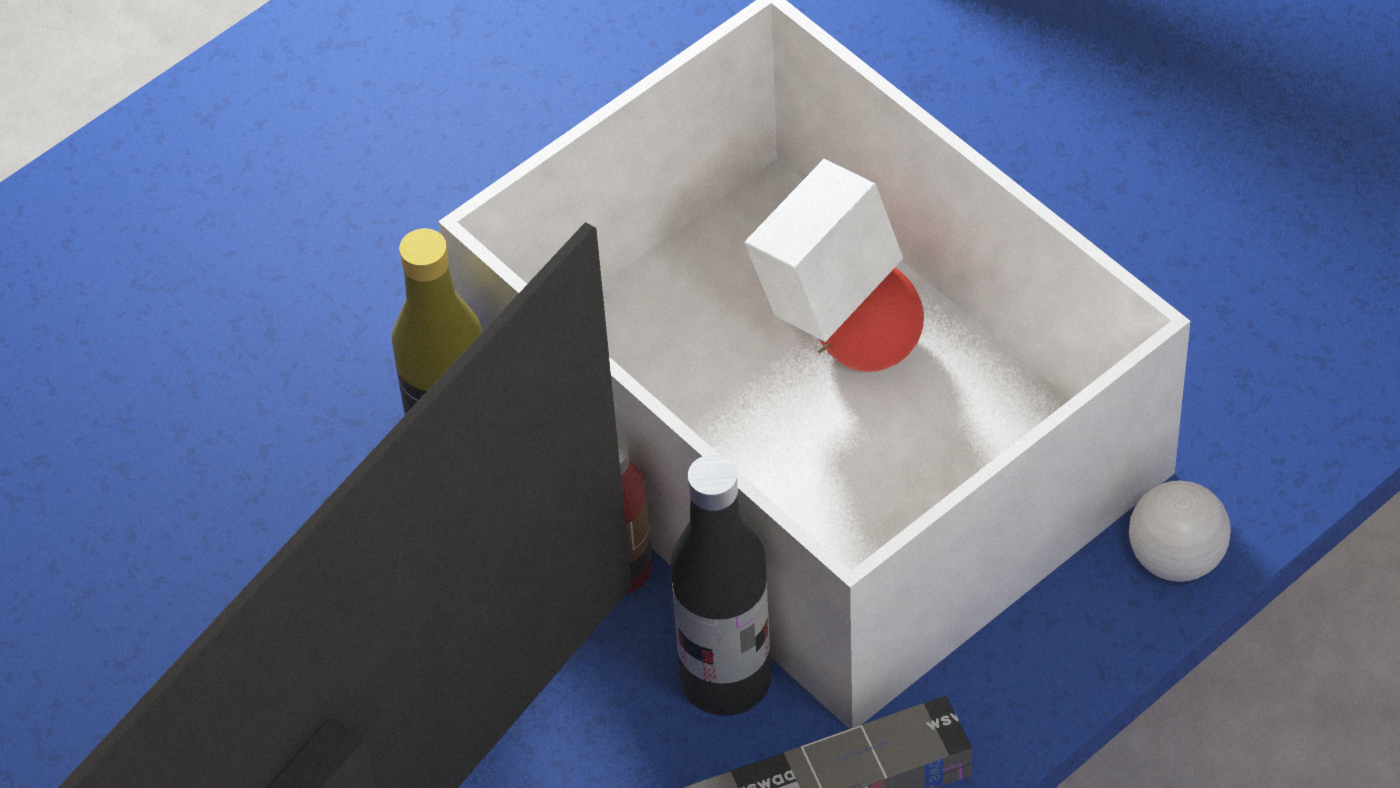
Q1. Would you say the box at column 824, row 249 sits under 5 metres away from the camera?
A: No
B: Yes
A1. B

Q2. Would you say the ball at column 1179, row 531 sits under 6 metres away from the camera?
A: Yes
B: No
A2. A

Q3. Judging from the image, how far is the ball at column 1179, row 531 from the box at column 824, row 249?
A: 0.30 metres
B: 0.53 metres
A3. A

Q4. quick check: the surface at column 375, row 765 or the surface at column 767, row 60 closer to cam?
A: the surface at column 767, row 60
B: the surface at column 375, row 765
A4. B

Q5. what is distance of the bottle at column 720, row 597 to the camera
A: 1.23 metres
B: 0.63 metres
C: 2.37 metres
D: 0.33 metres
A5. C

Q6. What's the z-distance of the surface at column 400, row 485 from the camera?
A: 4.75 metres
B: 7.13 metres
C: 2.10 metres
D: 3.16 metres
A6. C

